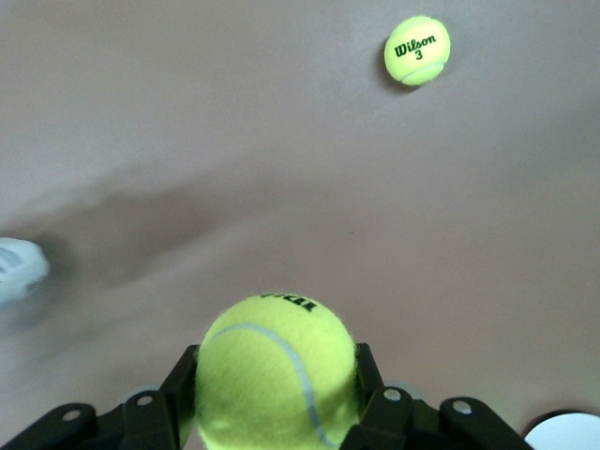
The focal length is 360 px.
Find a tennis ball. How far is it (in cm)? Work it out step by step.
Location: (276, 372)
Endpoints: (197, 371), (355, 371)
Apparent size = 355 - 197 = 158 px
Real size: about 5.6 cm
Distance = focal length * real size / apparent size = 360 * 5.6 / 158 = 12.8 cm
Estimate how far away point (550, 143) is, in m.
0.444
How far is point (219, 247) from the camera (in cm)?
51.1
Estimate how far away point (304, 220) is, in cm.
49.3
